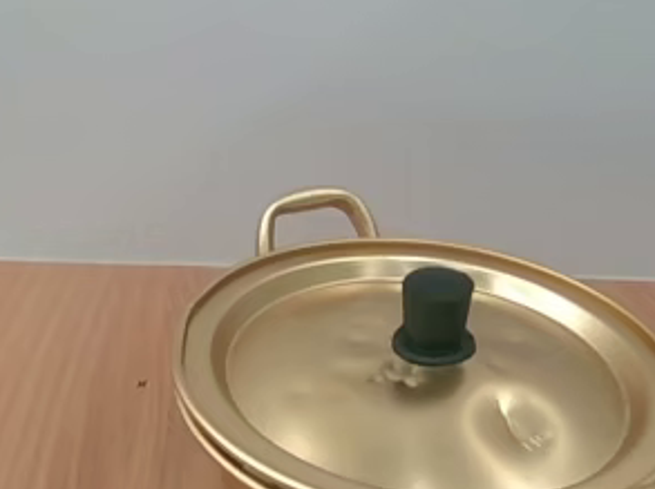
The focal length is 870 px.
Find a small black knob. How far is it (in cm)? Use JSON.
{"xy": [439, 318], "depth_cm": 27.4}
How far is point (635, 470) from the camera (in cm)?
24.6
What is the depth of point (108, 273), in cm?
47.7
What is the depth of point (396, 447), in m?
0.25
